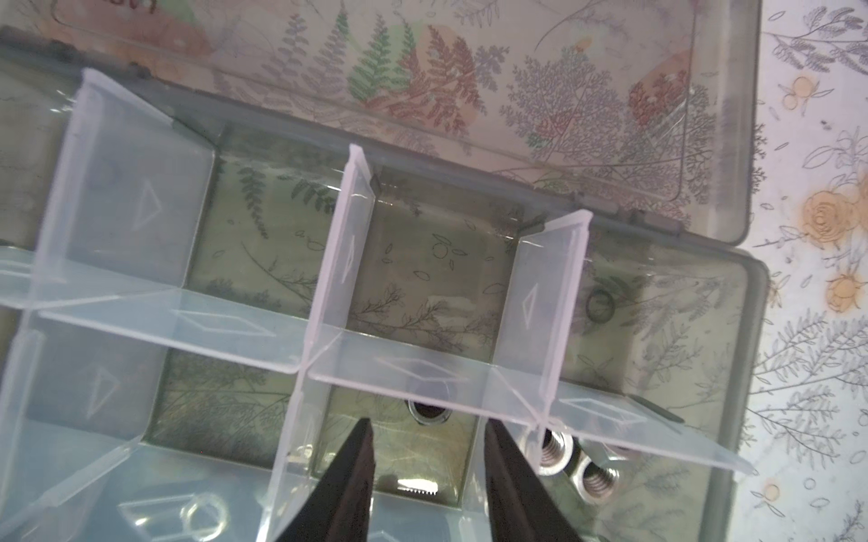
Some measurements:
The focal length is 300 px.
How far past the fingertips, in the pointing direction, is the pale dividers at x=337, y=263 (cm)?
2 cm

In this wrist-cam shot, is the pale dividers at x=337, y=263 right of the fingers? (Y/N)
N

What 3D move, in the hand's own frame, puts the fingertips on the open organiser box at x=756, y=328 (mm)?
right 115 mm, up 21 mm, forward 26 mm

